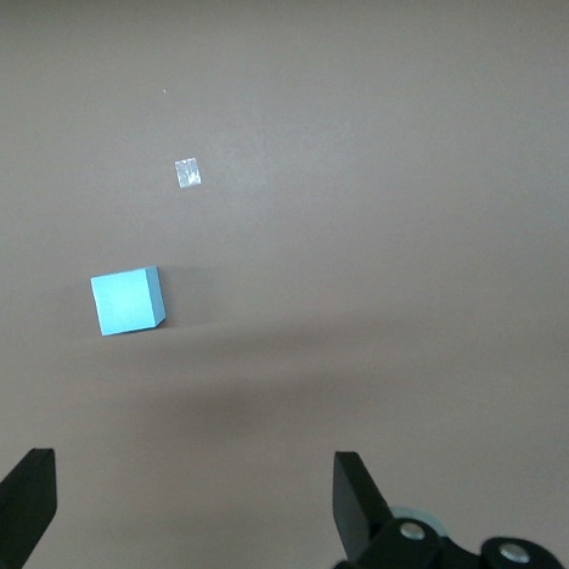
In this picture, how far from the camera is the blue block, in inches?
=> 19.0
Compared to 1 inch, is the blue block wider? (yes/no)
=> Yes
